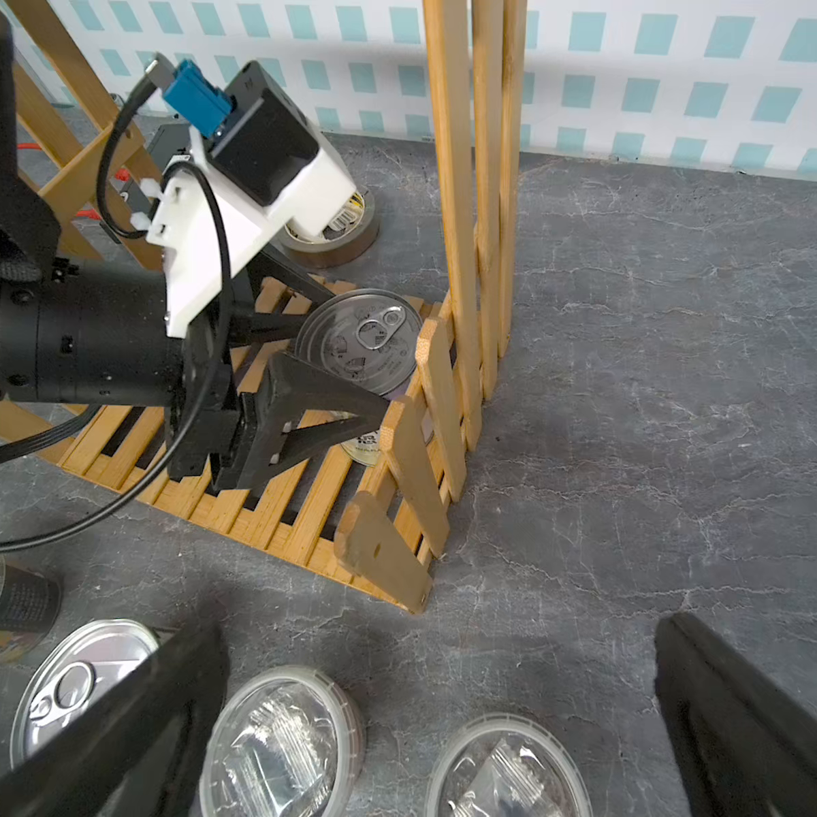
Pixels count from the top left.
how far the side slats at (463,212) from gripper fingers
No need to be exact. Around 14 centimeters.
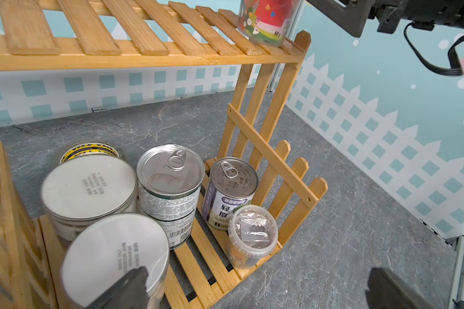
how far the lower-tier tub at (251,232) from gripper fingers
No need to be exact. Around 22 centimeters.
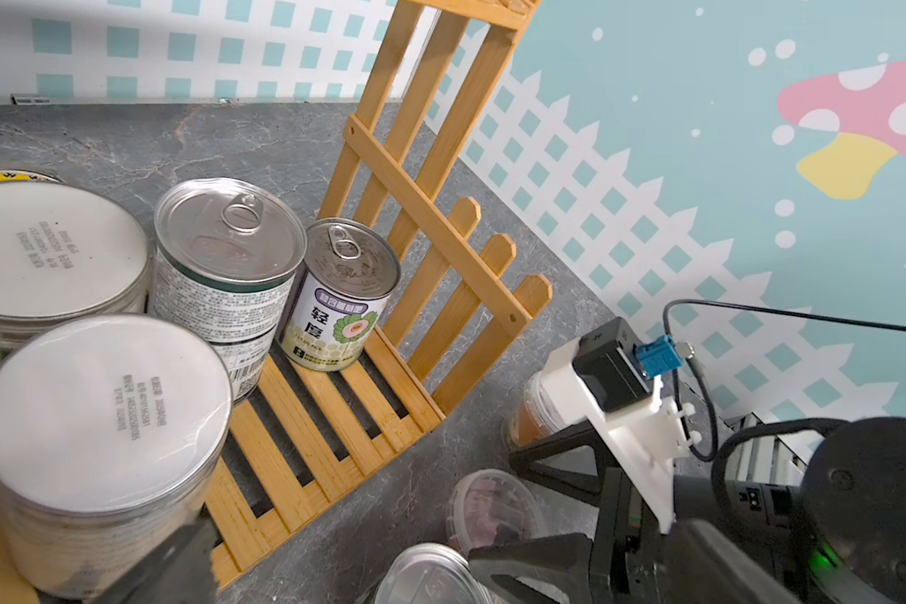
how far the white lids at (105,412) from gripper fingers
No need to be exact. Around 15 centimeters.
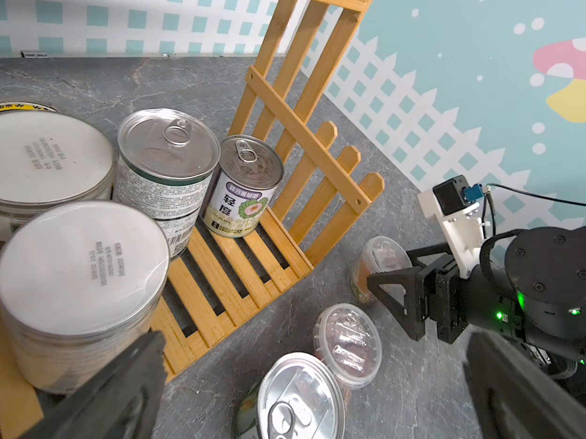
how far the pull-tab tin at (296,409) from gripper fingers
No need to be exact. Around 19 centimeters.
